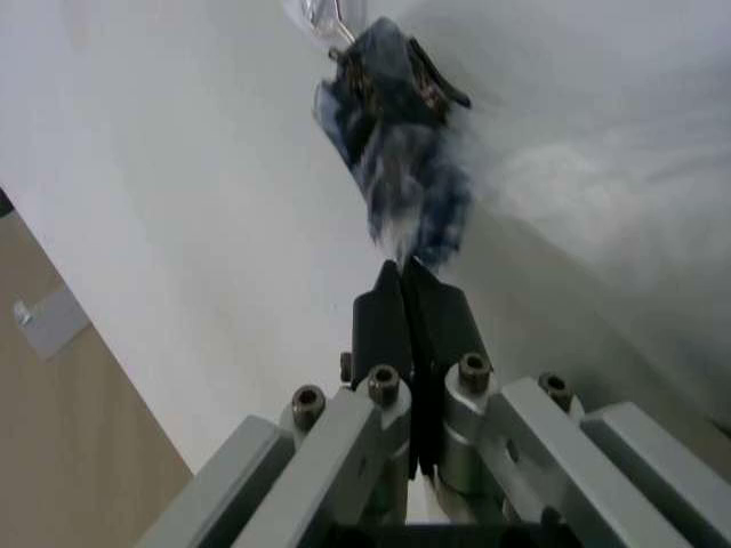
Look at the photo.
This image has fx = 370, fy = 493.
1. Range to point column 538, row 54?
0.127 meters
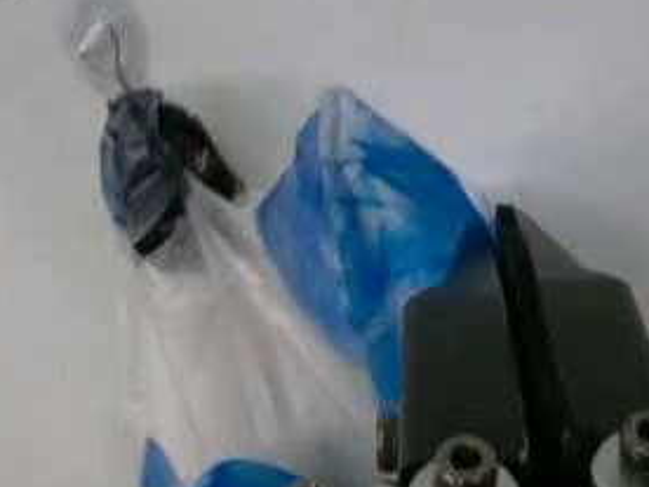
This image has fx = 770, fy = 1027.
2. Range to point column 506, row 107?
0.326 meters
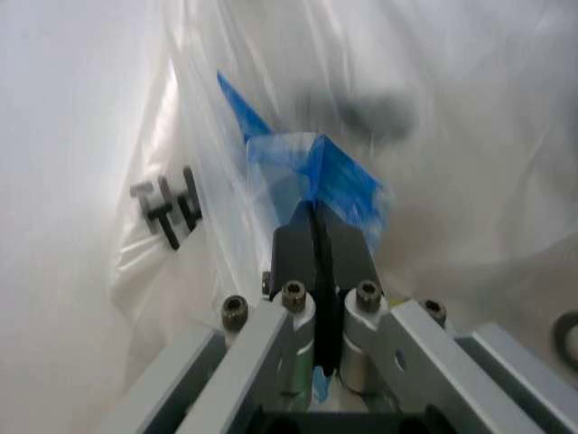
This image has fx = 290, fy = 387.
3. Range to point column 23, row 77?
0.162 meters
